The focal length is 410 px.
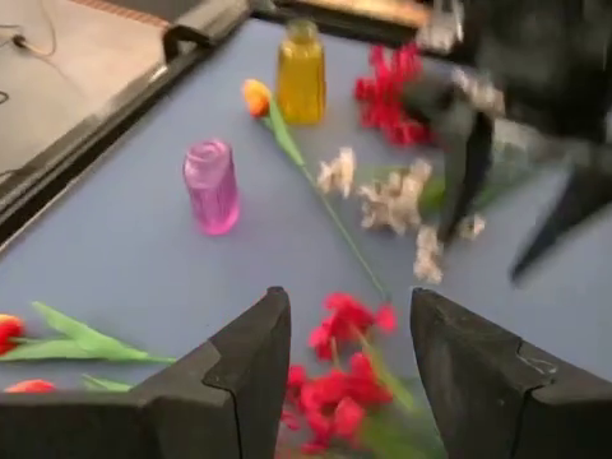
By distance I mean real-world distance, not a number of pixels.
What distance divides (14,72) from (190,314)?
96.52 inches

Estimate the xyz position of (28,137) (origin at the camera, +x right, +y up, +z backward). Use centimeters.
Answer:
(-123.1, 41.0, -184.6)

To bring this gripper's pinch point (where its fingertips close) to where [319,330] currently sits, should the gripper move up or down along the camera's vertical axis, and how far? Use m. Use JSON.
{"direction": "down", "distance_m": 0.065}

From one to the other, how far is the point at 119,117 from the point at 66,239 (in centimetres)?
17.5

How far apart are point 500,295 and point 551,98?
215 millimetres

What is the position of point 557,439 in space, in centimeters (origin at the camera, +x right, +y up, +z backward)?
(3.2, -2.6, -5.0)

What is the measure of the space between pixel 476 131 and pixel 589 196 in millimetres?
74

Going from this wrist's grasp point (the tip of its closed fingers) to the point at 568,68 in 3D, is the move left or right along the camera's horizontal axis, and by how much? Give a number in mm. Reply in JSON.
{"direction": "right", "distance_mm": 103}

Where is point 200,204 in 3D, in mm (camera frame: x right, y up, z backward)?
(-97, 23, -385)

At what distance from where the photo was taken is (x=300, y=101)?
505 mm

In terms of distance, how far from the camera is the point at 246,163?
0.482 metres

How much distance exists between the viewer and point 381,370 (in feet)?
1.000

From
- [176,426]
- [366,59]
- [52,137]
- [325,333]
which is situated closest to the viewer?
[176,426]

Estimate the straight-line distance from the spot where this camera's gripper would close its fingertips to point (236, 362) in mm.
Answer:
49

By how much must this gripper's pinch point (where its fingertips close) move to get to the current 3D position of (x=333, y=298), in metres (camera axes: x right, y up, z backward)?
(0.010, -0.036, -0.222)

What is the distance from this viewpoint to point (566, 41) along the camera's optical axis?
175mm

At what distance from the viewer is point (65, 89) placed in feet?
6.785

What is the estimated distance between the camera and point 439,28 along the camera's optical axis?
0.664 m

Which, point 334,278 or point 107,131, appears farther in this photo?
point 107,131

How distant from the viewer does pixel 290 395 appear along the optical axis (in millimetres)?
310

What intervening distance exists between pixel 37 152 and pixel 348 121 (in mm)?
1756

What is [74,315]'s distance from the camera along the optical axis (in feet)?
1.179

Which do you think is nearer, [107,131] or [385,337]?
[385,337]

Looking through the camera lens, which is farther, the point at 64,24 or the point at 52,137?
the point at 64,24

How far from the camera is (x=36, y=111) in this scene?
196.2cm

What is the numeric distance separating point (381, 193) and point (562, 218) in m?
0.183

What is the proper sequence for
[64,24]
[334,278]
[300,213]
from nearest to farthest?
1. [334,278]
2. [300,213]
3. [64,24]
